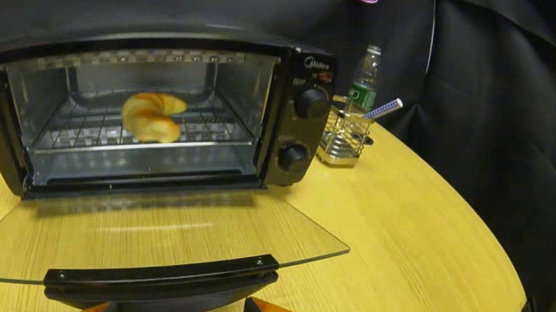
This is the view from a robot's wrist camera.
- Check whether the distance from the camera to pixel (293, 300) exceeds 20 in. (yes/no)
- No.
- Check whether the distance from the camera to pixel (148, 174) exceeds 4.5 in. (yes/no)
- Yes.
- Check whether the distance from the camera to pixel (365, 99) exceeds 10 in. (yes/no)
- Yes.
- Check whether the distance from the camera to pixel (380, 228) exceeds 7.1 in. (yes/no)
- Yes.
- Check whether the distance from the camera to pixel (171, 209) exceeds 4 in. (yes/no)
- Yes.
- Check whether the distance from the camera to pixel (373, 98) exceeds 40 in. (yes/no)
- No.
